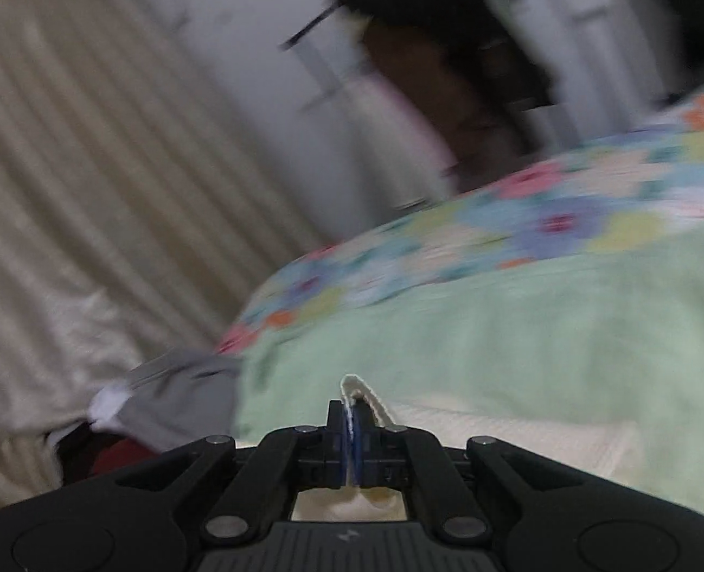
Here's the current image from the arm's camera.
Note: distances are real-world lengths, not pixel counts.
Going straight from pixel x=188, y=23 to pixel x=223, y=132 covers 54 cm.
The estimated depth of pixel x=200, y=233 from the camera is 129 cm.
Of the two, pixel x=188, y=23 and pixel x=599, y=150, the one nearest the camera is pixel x=599, y=150.
Measured from the camera, the closer of pixel x=320, y=453 and pixel x=341, y=199 is pixel x=320, y=453.
Going straight from pixel x=320, y=453 to pixel x=599, y=150 covers 74 cm.
